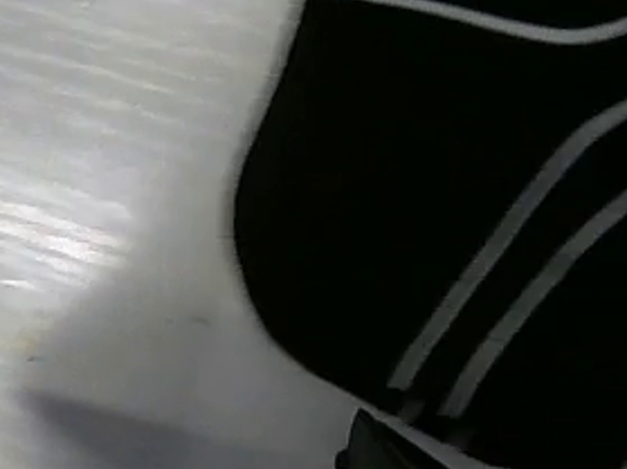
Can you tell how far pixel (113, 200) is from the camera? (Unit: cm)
14.5 cm
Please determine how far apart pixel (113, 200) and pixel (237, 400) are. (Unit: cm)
4.0 cm
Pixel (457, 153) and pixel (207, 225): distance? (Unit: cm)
4.0 cm
